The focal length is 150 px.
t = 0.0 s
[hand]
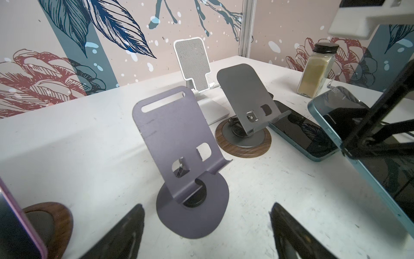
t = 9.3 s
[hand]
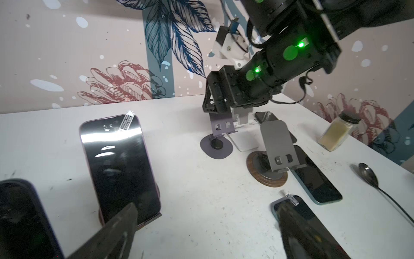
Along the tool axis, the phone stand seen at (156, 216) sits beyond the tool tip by 2.8 inches.
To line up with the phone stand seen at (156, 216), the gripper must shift left.
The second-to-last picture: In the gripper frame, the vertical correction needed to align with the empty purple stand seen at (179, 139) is 0.8 inches up.
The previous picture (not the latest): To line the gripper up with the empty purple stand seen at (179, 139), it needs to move 0.9 inches to the left.
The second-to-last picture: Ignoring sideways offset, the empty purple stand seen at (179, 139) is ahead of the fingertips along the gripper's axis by 1.9 inches.
